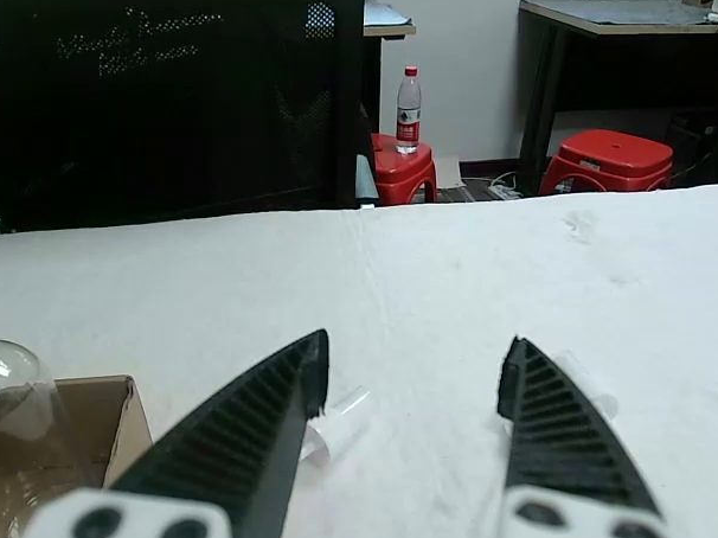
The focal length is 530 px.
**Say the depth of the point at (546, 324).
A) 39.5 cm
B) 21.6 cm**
A

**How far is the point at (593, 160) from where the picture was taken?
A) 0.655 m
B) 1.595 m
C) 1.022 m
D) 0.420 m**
B

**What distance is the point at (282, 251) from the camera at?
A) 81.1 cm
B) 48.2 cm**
B

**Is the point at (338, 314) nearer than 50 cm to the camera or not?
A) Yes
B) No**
A

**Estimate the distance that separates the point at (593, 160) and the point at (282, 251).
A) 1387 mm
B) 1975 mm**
A

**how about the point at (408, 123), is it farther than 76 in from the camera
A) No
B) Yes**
A

